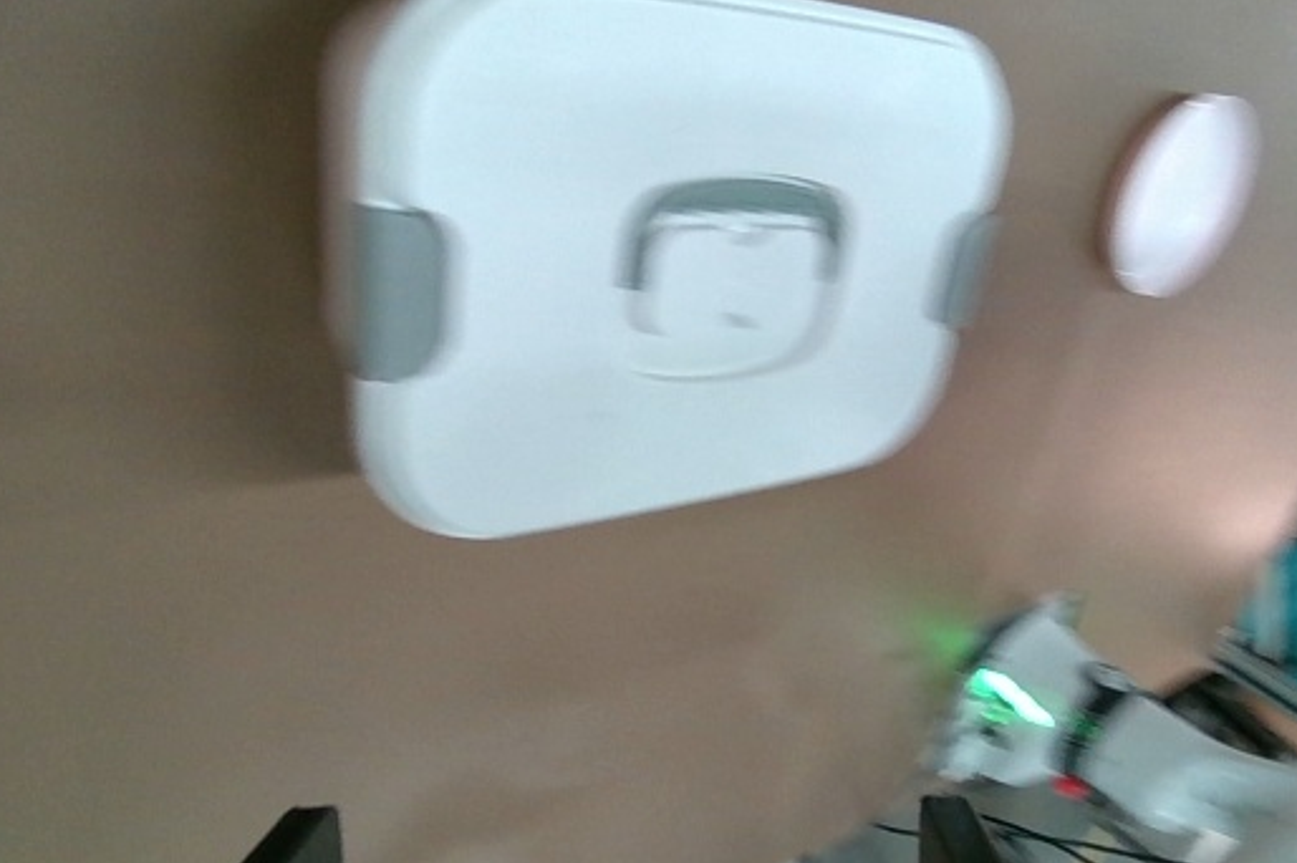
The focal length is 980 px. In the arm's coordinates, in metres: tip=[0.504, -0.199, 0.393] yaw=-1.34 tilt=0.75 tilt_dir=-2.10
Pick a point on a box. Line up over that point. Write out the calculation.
Box: pixel (518, 341)
Spot straight below the gripper: (179, 199)
Offset right in the picture ≈ 0.092 m
Offset up in the picture ≈ -0.038 m
Picture right, in the arm's axes = (cos(yaw), sin(yaw)) = (cos(-1.34), sin(-1.34)) = (0.229, -0.973)
Picture up, in the arm's axes = (-sin(yaw), cos(yaw)) = (0.973, 0.229)
Move = offset right × picture right + offset up × picture up = 0.092 × (0.229, -0.973) + (-0.038) × (0.973, 0.229) = (-0.016, -0.098) m
New position = tip + move = (0.504, -0.199) + (-0.016, -0.098) = (0.488, -0.297) m
Length of the move = √((-0.016)² + (-0.098)²) = 0.099 m
Already lined up (within 0.02 m)? 0.099 ≥ 0.02, so no
